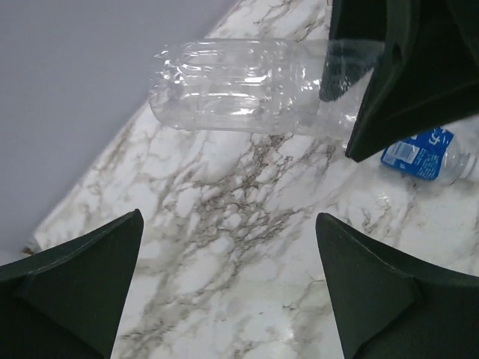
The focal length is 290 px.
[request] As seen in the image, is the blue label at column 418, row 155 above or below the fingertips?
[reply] above
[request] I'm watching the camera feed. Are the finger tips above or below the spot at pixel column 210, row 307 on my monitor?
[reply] above
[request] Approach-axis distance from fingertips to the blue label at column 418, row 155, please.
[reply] 17.6 cm
